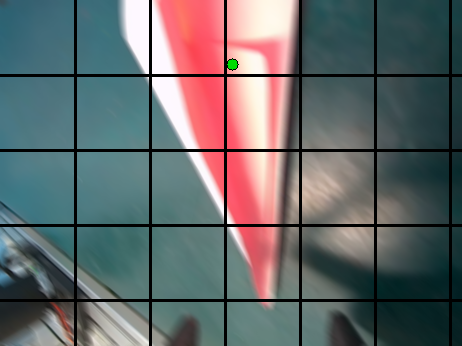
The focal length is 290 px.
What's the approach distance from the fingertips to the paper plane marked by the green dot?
1.8 inches.
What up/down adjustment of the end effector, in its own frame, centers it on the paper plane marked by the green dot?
Target offset 2.9 inches up.
